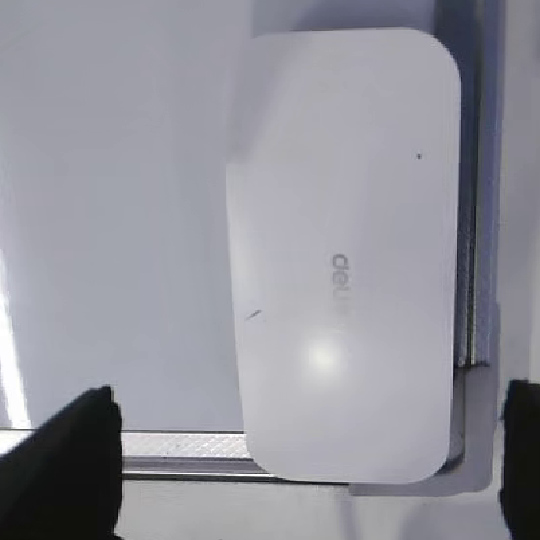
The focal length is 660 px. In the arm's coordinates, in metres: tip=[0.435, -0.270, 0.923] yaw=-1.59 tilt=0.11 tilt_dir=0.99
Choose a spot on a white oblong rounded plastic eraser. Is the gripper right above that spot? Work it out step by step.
White oblong rounded plastic eraser: pixel (345, 253)
Where the gripper would land: (325, 295)
Offset right in the picture ≈ 0.005 m
Offset up in the picture ≈ 0.012 m
Picture right, in the arm's axes = (cos(yaw), sin(yaw)) = (cos(-1.59), sin(-1.59)) = (-0.019, -1.000)
Picture up, in the arm's axes = (-sin(yaw), cos(yaw)) = (1.000, -0.019)
Move = offset right × picture right + offset up × picture up = 0.005 × (-0.019, -1.000) + 0.012 × (1.000, -0.019) = (0.012, -0.005) m
Target = tip + move = (0.435, -0.270) + (0.012, -0.005) = (0.447, -0.275) m
Distance to move = √(0.012² + (-0.005)²) = 0.013 m
Lined up (within 0.02 m)? 0.013 < 0.02, so yes
